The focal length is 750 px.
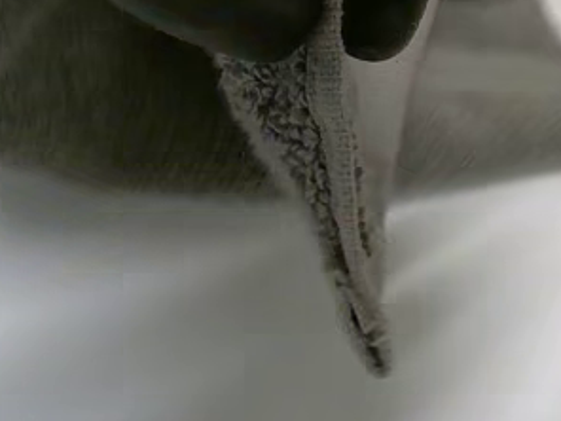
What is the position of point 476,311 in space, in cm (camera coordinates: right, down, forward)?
(8.0, 4.1, 30.7)

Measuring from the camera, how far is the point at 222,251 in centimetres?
28.0

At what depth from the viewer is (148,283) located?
263 millimetres

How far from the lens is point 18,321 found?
242mm

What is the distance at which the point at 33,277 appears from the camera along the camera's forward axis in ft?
0.822

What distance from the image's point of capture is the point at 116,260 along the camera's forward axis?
10.38 inches

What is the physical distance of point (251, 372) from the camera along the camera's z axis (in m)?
0.258

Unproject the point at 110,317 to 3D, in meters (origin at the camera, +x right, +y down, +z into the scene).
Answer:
(-0.054, 0.033, 0.252)

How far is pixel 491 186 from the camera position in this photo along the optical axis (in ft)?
1.162

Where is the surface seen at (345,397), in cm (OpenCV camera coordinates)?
(2.3, 6.3, 26.4)

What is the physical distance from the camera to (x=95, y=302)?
0.829ft

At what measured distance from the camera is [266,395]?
0.255 m
